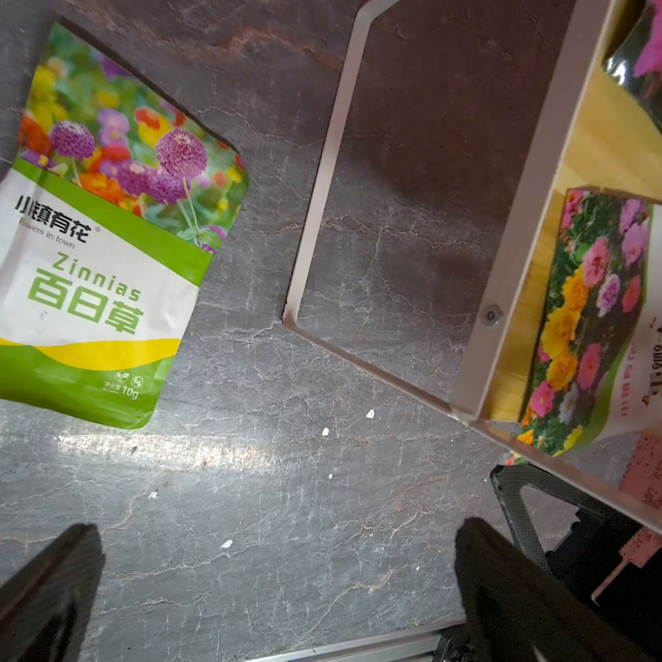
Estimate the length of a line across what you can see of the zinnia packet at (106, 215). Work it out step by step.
True size: about 17.3 cm
Opposite edges: (32, 404), (155, 93)
Size in pixels = sqrt((155 - 32)^2 + (404 - 93)^2) = 334 px
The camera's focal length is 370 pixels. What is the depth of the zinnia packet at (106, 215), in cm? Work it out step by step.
Depth = focal length * true size / size in pixels = 370 * 17.3 / 334 = 19.2 cm
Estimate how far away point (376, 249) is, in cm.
29.8
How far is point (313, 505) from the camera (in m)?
0.331
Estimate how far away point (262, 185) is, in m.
0.246
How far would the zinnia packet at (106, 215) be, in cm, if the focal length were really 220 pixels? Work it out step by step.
Depth = focal length * true size / size in pixels = 220 * 17.3 / 334 = 11.4 cm
